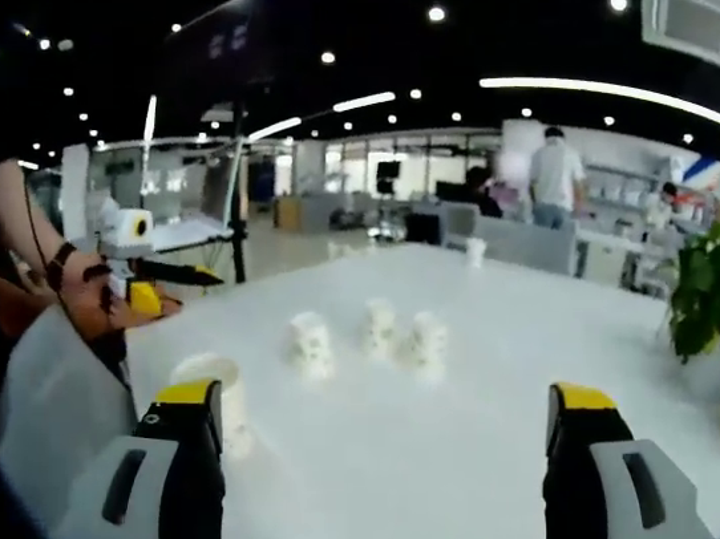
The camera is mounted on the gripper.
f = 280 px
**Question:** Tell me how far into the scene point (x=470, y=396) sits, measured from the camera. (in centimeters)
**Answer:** I'd estimate 33.6 centimeters.

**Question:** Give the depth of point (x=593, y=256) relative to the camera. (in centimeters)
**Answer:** Point (x=593, y=256) sits about 193.8 centimeters away.

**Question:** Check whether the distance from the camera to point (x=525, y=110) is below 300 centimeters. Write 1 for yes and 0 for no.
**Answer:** 0

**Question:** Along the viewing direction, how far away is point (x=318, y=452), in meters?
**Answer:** The depth is 0.255 meters.

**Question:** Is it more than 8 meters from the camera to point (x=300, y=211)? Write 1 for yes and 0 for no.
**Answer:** 0

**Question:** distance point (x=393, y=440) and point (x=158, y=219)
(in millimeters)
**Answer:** The distance is about 6337 millimeters.

